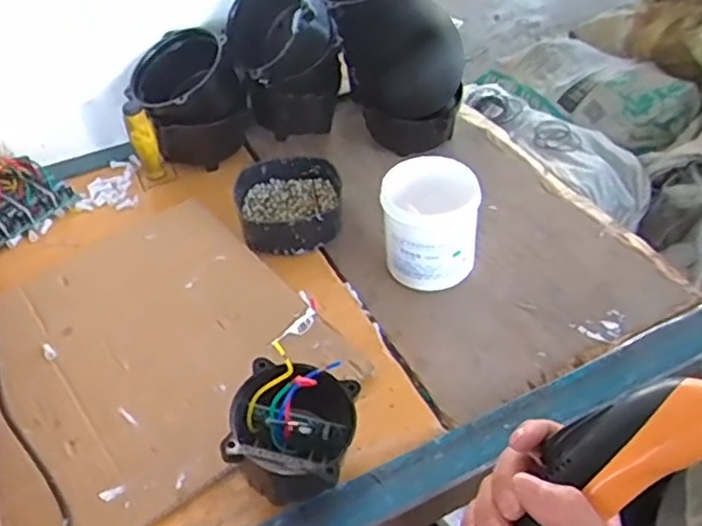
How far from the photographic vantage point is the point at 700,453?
1.121 ft

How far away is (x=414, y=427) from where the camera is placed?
1.941ft

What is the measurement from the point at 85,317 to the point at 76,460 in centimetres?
16.6

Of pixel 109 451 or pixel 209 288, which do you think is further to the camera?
pixel 209 288

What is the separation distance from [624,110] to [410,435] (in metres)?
2.116

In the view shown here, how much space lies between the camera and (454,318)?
0.696m

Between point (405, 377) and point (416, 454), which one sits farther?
point (405, 377)

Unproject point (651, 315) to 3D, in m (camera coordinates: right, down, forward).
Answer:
(0.302, 0.053, 0.682)

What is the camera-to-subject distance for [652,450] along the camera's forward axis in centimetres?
34.5

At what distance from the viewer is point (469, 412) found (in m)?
0.623

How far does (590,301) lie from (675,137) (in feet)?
6.311

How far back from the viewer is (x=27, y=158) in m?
0.895

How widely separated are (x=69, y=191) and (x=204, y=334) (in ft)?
1.073

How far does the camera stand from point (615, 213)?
1745 millimetres

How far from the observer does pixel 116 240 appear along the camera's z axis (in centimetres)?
78.3

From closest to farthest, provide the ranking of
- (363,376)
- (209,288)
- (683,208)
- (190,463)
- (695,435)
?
(695,435) < (190,463) < (363,376) < (209,288) < (683,208)

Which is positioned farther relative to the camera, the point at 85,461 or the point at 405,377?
the point at 405,377

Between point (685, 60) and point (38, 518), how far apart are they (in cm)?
266.2

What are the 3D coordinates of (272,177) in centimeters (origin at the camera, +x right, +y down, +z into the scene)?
(-9.5, -10.4, 82.1)

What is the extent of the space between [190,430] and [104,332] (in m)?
0.158

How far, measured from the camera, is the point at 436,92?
83.3cm

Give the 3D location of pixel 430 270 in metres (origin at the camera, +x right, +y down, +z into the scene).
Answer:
(0.081, 0.008, 0.692)

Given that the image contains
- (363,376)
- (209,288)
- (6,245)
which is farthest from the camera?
(6,245)
